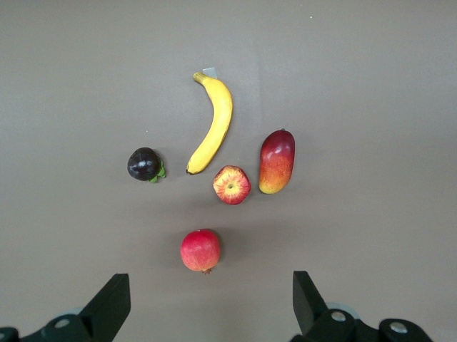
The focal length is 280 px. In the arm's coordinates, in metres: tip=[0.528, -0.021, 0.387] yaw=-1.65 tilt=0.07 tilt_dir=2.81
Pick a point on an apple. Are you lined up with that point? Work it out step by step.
Apple: pixel (230, 182)
Spot straight below the gripper: (228, 179)
Gap right in the picture ≈ 0.004 m
Gap up in the picture ≈ -0.004 m
Picture right, in the arm's axes = (cos(yaw), sin(yaw)) = (cos(-1.65), sin(-1.65)) = (-0.079, -0.997)
Picture up, in the arm's axes = (-sin(yaw), cos(yaw)) = (0.997, -0.079)
Move = gap right × picture right + gap up × picture up = 0.004 × (-0.079, -0.997) + (-0.004) × (0.997, -0.079) = (-0.004, -0.004) m
Goal = tip + move = (0.528, -0.021) + (-0.004, -0.004) = (0.524, -0.025) m
Length of the move = √((-0.004)² + (-0.004)²) = 0.006 m
Lined up (within 0.02 m)? 0.006 < 0.02, so yes
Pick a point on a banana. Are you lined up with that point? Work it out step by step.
Banana: pixel (219, 95)
Spot straight below the gripper: (228, 179)
Gap right in the picture ≈ -0.015 m
Gap up in the picture ≈ 0.149 m
Picture right, in the arm's axes = (cos(yaw), sin(yaw)) = (cos(-1.65), sin(-1.65)) = (-0.079, -0.997)
Picture up, in the arm's axes = (-sin(yaw), cos(yaw)) = (0.997, -0.079)
Move = gap right × picture right + gap up × picture up = -0.015 × (-0.079, -0.997) + 0.149 × (0.997, -0.079) = (0.150, 0.003) m
Goal = tip + move = (0.528, -0.021) + (0.150, 0.003) = (0.678, -0.018) m
Length of the move = √(0.150² + 0.003²) = 0.150 m
Lined up (within 0.02 m)? 0.150 ≥ 0.02, so no
